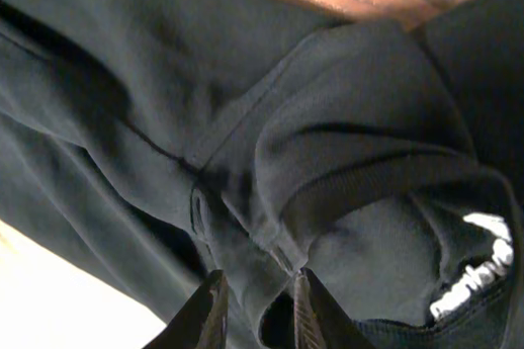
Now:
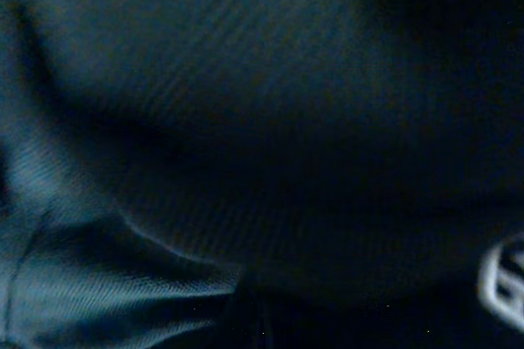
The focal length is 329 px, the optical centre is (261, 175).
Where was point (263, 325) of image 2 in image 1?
on the gripper
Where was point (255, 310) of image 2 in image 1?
on the gripper
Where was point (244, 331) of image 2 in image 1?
on the gripper
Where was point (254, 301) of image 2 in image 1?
on the gripper
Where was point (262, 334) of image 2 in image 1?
on the gripper
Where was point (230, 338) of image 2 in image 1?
on the gripper
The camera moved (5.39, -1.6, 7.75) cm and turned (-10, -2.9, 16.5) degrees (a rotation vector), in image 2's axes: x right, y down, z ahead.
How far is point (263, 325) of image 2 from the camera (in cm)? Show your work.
Match in image 1: it moves with the camera, so can't triangulate
Estimated depth ≈ 6.3 cm
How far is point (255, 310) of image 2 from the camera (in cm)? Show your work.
Match in image 1: it moves with the camera, so can't triangulate
Estimated depth ≈ 6.9 cm
